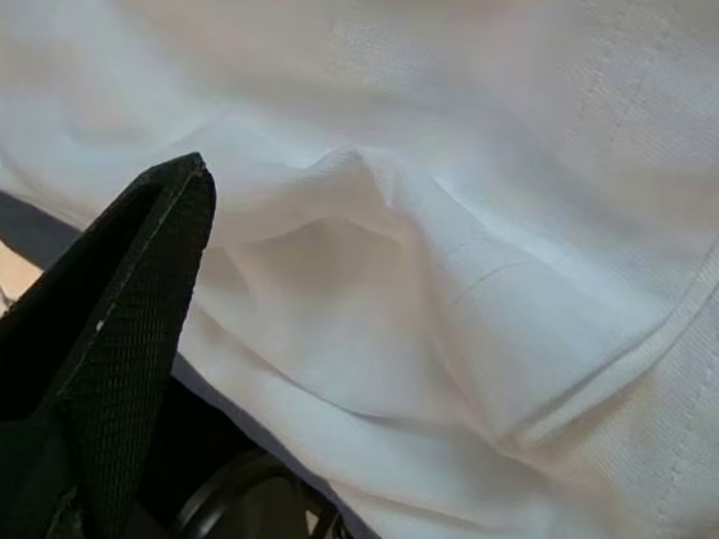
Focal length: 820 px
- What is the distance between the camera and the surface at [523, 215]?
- 13.2 centimetres
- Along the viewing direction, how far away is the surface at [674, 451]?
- 11.6 centimetres
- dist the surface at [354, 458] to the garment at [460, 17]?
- 9.1 centimetres
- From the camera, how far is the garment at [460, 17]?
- 13.0 centimetres
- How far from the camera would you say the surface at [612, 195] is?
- 12.2 centimetres
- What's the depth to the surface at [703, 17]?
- 10.6 centimetres
